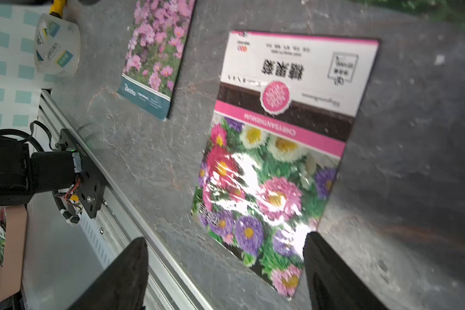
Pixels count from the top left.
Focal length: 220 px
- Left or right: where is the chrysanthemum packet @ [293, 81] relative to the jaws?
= right
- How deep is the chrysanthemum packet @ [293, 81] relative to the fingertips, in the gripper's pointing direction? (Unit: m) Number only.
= 0.10
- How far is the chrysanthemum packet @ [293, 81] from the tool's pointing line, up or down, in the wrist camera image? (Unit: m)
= 0.05 up
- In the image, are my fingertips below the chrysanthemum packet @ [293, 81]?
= yes
